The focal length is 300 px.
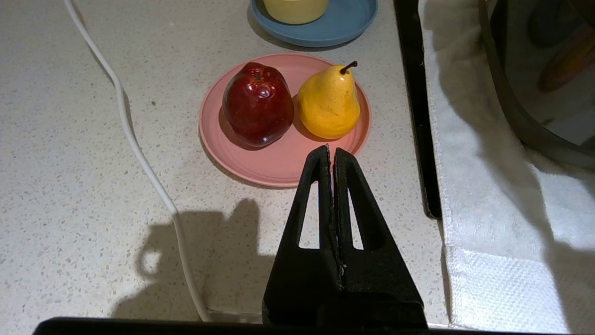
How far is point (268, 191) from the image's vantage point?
332 millimetres

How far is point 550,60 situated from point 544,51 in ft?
0.037

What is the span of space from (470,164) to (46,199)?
1.542 ft

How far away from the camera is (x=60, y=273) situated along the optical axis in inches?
11.35

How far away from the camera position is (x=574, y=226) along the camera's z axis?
0.303m

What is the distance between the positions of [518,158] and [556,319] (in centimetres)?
16.4

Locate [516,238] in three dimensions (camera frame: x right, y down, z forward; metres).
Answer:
(0.218, 0.066, 0.299)

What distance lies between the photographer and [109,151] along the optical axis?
356mm

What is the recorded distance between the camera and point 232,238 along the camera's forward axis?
0.307 metres

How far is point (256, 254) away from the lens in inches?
11.77

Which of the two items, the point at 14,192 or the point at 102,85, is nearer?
the point at 14,192

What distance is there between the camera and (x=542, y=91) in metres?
0.294

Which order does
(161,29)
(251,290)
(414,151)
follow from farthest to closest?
(161,29), (414,151), (251,290)

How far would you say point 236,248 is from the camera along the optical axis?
302 mm

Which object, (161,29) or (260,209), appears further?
(161,29)

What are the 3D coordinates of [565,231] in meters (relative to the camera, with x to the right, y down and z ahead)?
(0.269, 0.060, 0.301)

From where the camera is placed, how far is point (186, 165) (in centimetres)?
34.9

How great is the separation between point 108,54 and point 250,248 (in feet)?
1.185

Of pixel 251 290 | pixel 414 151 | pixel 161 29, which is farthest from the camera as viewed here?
pixel 161 29

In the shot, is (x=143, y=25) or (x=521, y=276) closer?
(x=521, y=276)

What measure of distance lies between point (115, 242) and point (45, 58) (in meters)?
0.319

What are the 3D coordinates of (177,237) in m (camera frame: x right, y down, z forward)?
(-0.122, 0.066, 0.305)

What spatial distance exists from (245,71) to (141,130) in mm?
171
